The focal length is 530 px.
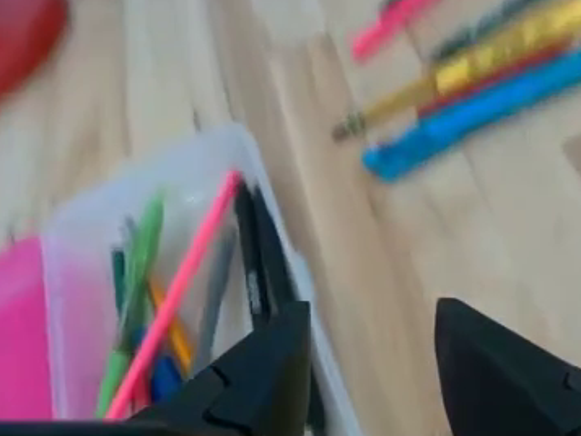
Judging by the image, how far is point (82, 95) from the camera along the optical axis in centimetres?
42.5

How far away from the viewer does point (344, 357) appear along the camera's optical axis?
0.245 metres

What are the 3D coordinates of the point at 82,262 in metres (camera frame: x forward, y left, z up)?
(0.310, 0.119, -0.026)

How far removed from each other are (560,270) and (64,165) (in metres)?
0.335

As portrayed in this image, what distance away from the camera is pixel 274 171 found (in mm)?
313

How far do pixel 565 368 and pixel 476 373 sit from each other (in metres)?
0.014

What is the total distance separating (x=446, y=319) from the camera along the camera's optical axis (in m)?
0.094

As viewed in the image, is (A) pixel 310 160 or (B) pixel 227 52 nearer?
(A) pixel 310 160

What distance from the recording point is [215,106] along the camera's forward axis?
0.359 metres

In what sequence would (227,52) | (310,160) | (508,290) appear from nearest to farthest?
(508,290) → (310,160) → (227,52)

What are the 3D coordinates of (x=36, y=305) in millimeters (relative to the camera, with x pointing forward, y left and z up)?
(335, 157, -54)

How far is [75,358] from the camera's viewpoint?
0.887 ft

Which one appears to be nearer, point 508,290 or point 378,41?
point 508,290

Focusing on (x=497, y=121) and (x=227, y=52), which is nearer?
(x=497, y=121)

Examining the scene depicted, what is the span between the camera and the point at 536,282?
225 millimetres

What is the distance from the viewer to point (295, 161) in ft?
1.016

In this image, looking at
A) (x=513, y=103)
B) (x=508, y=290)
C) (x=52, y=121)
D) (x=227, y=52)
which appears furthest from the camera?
(x=52, y=121)

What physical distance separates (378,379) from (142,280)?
140 millimetres

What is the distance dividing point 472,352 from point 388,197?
19.8 cm

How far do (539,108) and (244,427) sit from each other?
257 millimetres

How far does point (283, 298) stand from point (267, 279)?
1.6 cm

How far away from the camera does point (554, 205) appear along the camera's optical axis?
0.237 meters

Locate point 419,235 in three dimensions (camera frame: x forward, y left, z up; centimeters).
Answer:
(25.8, -6.4, -0.9)
